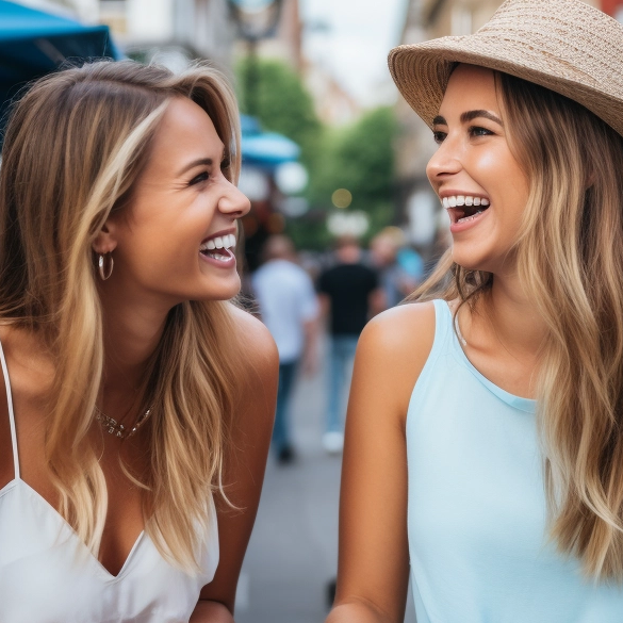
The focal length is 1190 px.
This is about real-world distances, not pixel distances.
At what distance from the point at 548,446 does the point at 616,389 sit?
17 cm

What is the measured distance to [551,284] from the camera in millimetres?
2217

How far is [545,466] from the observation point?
2.19m

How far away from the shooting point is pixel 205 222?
2.25 metres

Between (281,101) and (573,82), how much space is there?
66.5 meters

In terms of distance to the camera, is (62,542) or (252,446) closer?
(62,542)

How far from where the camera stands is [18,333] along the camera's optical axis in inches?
88.9

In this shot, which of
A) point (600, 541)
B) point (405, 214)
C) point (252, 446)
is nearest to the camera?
point (600, 541)

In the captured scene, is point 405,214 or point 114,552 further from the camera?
point 405,214

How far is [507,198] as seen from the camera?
2.20 metres

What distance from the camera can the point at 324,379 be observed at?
20680mm

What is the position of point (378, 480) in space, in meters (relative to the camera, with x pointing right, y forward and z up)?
(0.13, 2.32, -0.33)

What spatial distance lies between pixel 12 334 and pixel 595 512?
111cm

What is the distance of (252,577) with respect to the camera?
678cm

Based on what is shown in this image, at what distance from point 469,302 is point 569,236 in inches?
13.6

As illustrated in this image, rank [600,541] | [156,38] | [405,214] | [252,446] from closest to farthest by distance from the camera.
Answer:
1. [600,541]
2. [252,446]
3. [156,38]
4. [405,214]

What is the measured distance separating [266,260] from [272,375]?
10.2 meters

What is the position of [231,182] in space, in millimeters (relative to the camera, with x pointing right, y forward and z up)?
(-165, 2460, 267)

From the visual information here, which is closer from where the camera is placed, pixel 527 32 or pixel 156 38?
pixel 527 32

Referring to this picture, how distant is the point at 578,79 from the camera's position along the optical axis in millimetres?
2104

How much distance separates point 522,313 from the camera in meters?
2.35

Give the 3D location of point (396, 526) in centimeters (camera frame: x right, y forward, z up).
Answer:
(16, 233, -42)

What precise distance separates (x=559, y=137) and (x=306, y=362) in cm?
1203
